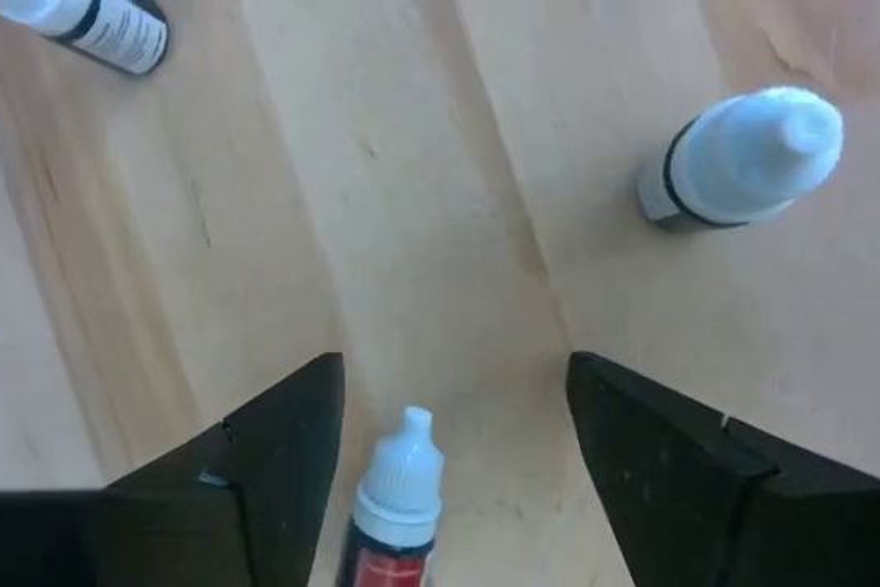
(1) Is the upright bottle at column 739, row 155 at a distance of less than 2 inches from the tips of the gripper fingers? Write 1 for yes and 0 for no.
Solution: 0
